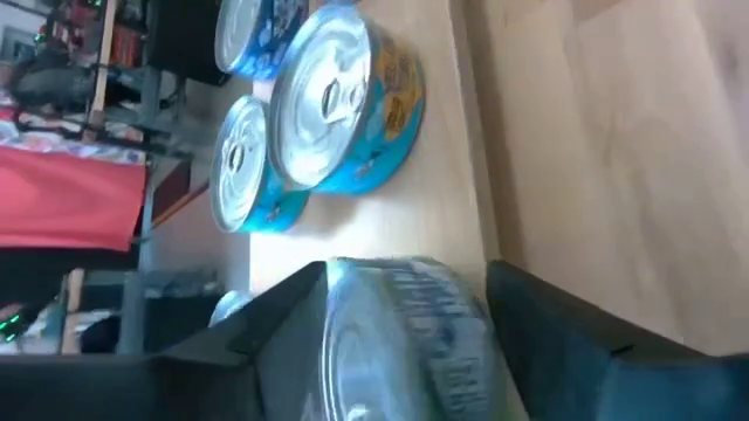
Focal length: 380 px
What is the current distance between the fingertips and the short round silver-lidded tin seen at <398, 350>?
0.020 m
